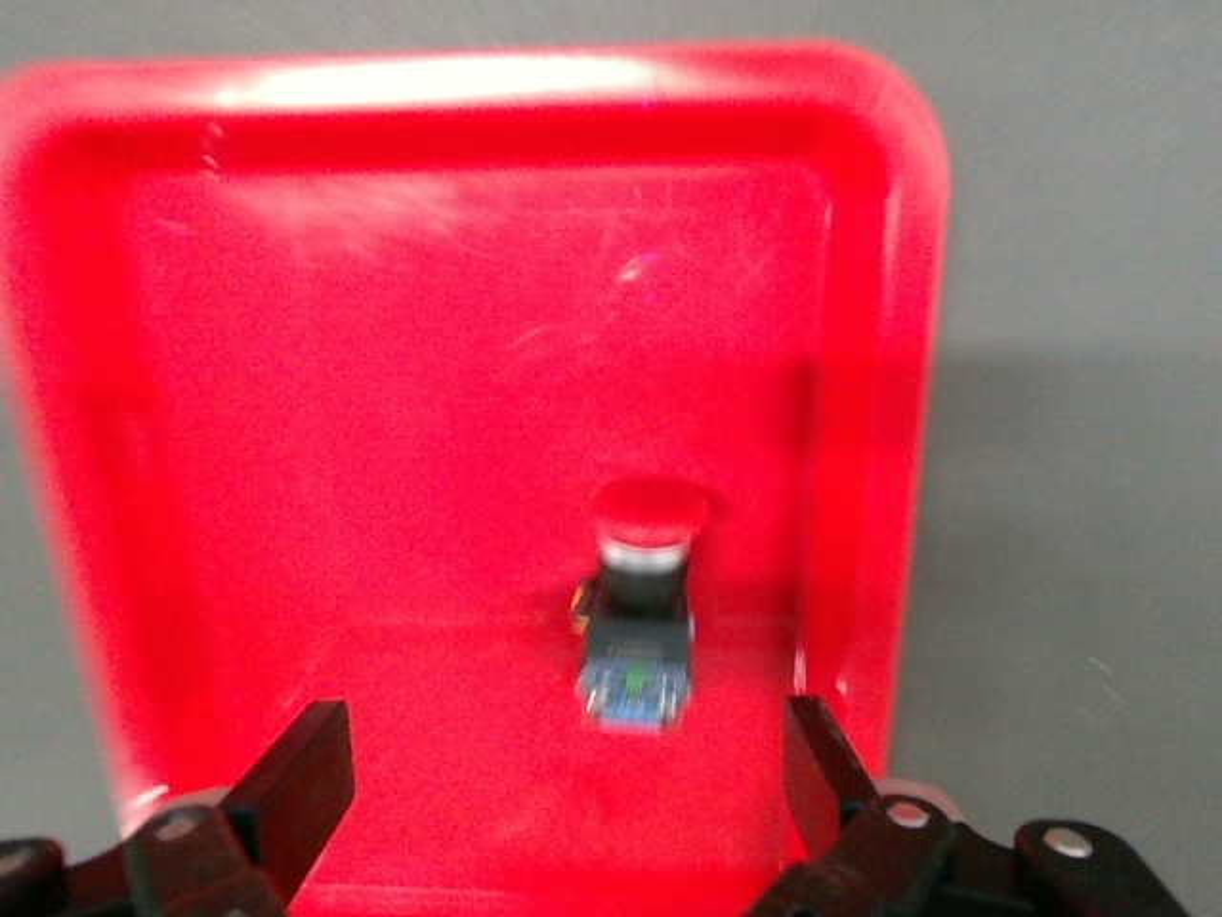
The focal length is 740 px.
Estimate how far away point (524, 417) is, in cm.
24.3
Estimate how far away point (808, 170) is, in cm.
21.1
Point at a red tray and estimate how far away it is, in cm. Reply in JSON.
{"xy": [350, 316], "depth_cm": 23.6}
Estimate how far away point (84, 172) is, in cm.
21.3
